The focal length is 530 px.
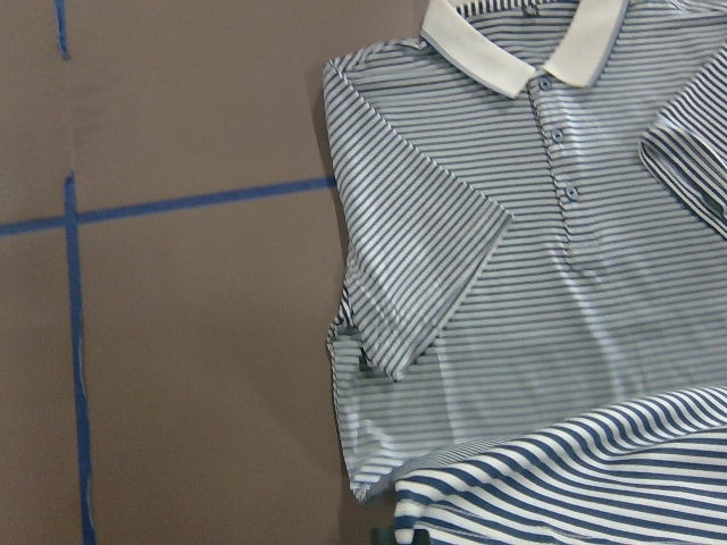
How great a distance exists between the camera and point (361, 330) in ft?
1.37

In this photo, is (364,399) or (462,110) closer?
(364,399)

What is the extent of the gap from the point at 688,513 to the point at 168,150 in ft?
1.48

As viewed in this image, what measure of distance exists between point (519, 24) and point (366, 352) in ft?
1.08

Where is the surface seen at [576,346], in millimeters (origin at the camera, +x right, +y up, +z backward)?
(168, -56, -419)

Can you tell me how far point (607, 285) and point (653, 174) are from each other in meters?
0.11

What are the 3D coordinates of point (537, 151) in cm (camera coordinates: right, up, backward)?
(14.9, 10.7, -45.3)

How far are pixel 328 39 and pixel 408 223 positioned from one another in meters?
0.19

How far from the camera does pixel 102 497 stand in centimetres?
39.5

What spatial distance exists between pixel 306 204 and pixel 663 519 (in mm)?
327

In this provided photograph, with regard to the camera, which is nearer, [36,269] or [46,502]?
[46,502]

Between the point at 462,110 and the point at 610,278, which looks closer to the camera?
the point at 610,278

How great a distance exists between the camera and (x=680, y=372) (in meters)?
0.42

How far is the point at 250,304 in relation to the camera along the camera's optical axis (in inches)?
16.79

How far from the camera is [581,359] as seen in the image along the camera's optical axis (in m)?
0.42

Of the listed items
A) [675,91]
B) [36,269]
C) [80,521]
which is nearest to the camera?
[80,521]

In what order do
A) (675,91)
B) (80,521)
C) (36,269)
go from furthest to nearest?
(675,91) → (36,269) → (80,521)

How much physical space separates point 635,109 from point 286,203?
31.6 cm

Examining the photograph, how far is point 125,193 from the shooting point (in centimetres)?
44.4

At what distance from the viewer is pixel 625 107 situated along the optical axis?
1.526 ft

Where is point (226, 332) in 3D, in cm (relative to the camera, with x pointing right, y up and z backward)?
(-11.0, -4.5, -42.2)

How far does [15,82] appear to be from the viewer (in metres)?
0.46

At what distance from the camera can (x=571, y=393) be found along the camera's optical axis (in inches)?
16.24
